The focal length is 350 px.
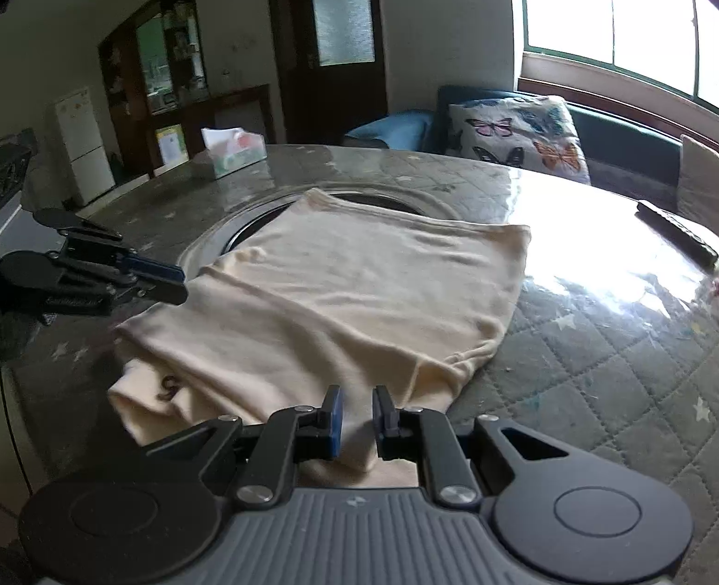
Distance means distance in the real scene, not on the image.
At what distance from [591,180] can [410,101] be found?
1.138 metres

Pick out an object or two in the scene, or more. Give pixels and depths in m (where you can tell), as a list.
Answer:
- tissue box [233, 151]: 0.592 m
- cream garment [356, 290]: 0.288 m
- round table [588, 360]: 0.207 m
- butterfly cushion [519, 132]: 1.307 m
- dark remote [676, 232]

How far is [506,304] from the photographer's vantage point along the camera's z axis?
0.825ft

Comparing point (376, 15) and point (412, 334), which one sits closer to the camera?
point (412, 334)

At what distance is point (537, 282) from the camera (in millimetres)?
282

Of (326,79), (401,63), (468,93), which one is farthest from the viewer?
(326,79)

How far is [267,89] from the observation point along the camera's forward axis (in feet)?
7.327

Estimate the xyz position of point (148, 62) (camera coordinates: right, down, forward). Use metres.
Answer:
(-2.674, -3.016, 3.073)

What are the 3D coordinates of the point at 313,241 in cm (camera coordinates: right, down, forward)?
(-4.9, -5.5, 36.5)

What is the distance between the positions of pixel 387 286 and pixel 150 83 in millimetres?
4931

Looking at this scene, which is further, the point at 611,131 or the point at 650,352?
the point at 611,131

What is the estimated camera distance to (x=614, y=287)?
0.884ft

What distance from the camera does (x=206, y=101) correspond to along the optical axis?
2.040 m

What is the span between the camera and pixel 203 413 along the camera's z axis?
182mm

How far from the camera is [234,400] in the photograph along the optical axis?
18.7 centimetres

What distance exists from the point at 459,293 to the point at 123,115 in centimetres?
500.2

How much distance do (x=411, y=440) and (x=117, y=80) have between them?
5.130m

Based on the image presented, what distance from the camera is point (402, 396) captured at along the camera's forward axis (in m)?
0.178
